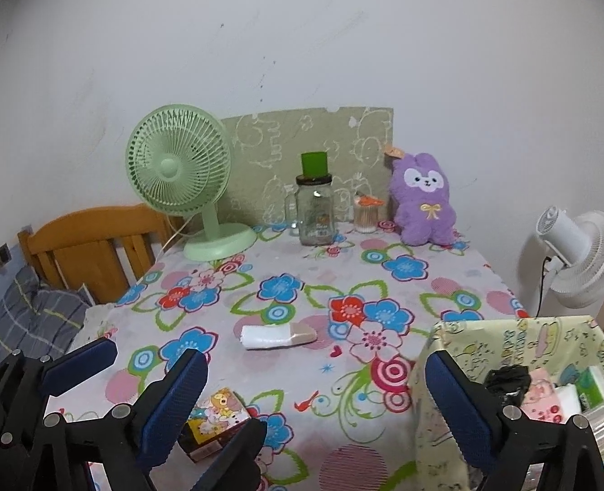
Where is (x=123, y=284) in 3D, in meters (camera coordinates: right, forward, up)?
(-0.634, 0.833, -0.121)

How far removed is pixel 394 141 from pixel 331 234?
27.8 cm

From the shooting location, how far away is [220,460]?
0.231ft

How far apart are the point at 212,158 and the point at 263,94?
0.840 feet

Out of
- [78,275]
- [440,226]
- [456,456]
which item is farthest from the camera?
[78,275]

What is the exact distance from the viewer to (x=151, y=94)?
59.1cm

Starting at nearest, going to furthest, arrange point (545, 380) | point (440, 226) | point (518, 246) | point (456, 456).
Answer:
point (456, 456) → point (545, 380) → point (440, 226) → point (518, 246)

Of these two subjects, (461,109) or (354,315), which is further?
(461,109)

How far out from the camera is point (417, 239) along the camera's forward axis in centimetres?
53.3

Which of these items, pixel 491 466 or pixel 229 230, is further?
pixel 229 230

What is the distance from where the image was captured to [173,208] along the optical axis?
0.496 metres

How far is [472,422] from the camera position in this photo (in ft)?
0.199

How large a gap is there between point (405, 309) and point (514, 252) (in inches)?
23.41

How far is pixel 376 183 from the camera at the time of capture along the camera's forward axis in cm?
65.4

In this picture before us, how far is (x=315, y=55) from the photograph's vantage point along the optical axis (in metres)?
0.536

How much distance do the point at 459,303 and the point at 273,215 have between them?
19.53 inches

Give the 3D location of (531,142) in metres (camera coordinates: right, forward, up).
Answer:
(0.615, 0.533, 0.307)

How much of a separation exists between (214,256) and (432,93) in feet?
2.049

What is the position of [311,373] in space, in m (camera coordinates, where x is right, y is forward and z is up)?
(0.009, 0.284, -0.140)

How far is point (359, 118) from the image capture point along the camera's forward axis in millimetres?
594

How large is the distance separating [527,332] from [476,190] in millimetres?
559

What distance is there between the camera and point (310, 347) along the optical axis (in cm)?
32.1

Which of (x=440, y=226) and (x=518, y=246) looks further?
(x=518, y=246)
